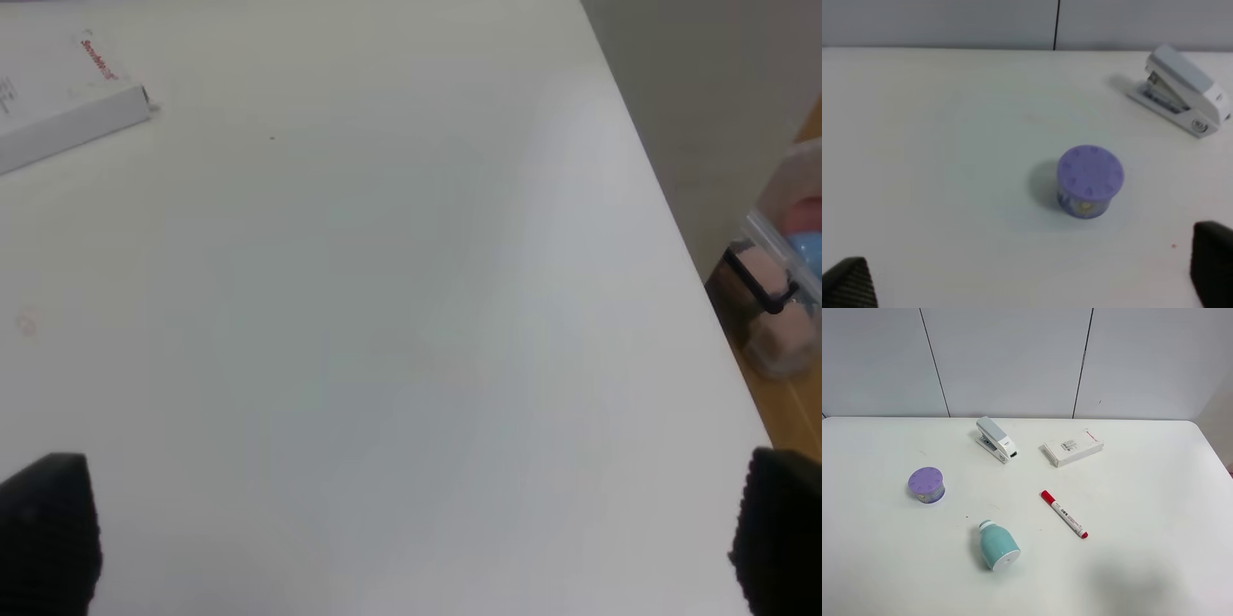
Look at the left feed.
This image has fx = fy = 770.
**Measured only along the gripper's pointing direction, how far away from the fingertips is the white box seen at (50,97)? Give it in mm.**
351 mm

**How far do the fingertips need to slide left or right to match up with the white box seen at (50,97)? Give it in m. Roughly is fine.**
0.20 m to the left

